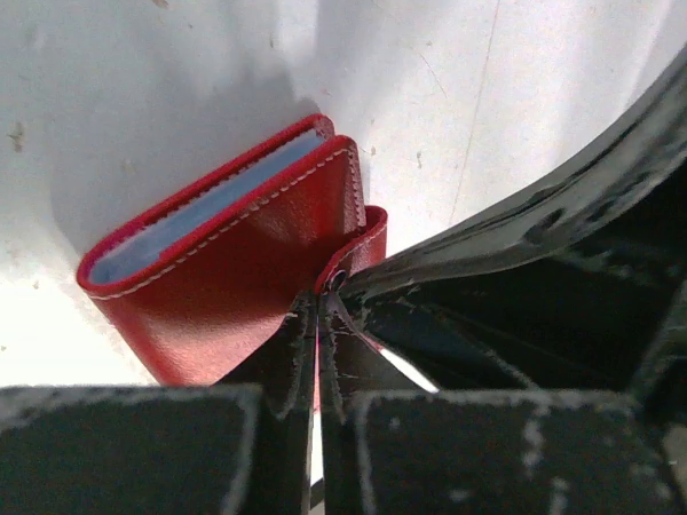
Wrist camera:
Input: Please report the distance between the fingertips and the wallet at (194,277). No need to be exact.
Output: 4 centimeters.
